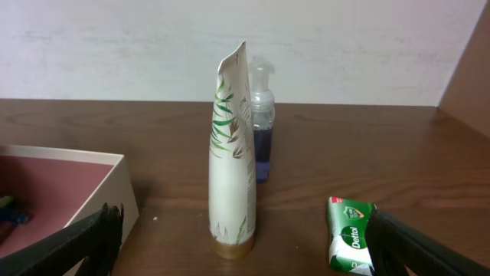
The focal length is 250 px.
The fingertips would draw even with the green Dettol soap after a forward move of 6.2 in.
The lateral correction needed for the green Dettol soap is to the right.
